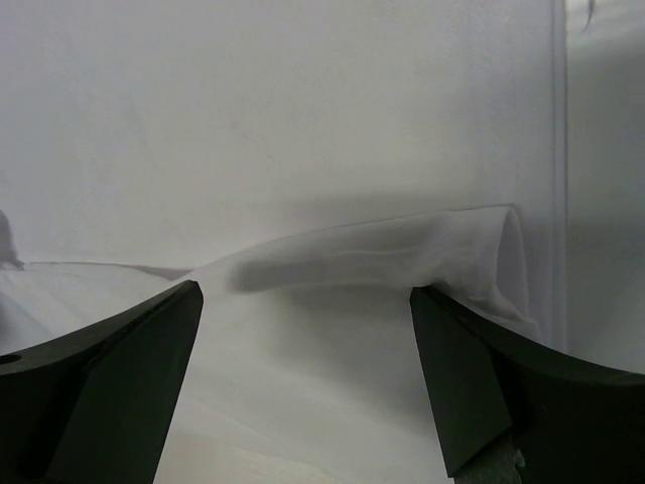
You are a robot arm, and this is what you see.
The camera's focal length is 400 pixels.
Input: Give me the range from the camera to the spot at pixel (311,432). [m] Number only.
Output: 0.209
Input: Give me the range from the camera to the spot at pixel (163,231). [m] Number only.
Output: 0.203
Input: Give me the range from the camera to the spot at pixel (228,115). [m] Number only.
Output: 0.159
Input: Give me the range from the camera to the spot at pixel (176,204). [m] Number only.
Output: 0.192
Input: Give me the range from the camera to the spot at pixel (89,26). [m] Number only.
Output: 0.176
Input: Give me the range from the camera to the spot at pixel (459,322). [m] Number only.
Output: 0.104
